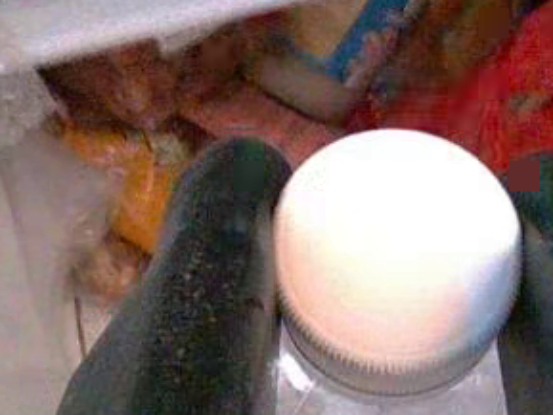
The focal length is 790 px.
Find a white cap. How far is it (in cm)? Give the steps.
Position in the image: (395, 226)
Edge pixels: (397, 131), (397, 393)
Apparent span = 393 - 131 = 262 px
Actual span ≈ 3.0 cm
Distance from the camera = focal length * actual span / apparent span = 790 * 3.0 / 262 = 9.0 cm
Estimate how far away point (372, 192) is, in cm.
8.6
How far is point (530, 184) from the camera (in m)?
0.089
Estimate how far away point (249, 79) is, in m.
0.446
